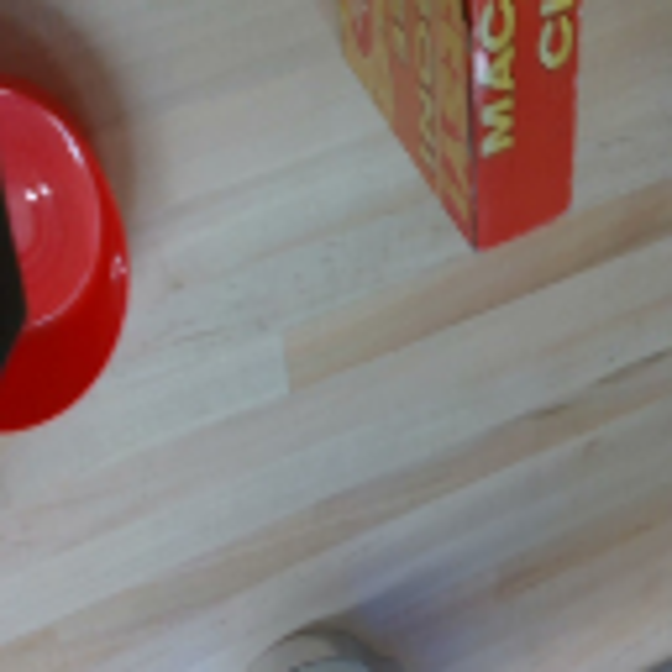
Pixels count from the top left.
what depth is the red bowl @ [55, 249] at
Use inches. A rough figure will do.

13

Please verify whether the lens is less than 20 in from the box @ [464, 107]. Return a boolean.

true

Range to the surface at [611, 622]? Use inches. A rough figure will do.

24

Now determine: the surface at [433, 238] or the surface at [532, 139], which is farther from the camera?

surface at [433, 238]

Measure how far the red bowl @ [55, 249] and the box @ [464, 107] are from each other. Use inches. A rough figure will do.

9

Compute the depth of the surface at [401, 385] in camera coordinates. Use inches. A rough figure will do.

17

I need to know which is nearer the camera, the surface at [128, 202] or the surface at [427, 354].

surface at [128, 202]

Where along the depth axis is the surface at [55, 580], counting from the camera? Use inches. A rough figure will do.

16

